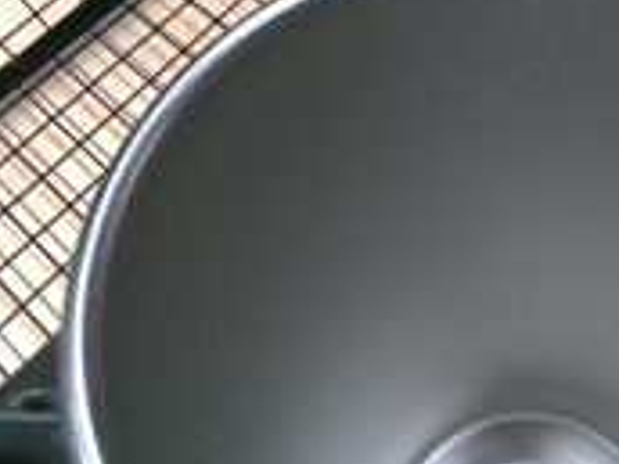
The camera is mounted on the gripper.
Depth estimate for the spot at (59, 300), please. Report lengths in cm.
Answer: 21.2 centimeters.
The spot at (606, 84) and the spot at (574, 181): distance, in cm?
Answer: 1.2 centimeters.
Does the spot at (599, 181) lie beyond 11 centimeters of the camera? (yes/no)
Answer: No.
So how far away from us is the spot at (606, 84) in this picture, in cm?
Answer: 7.4 centimeters.
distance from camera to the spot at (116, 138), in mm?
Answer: 229 millimeters.
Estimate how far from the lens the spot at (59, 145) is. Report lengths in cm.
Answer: 23.2 centimeters.
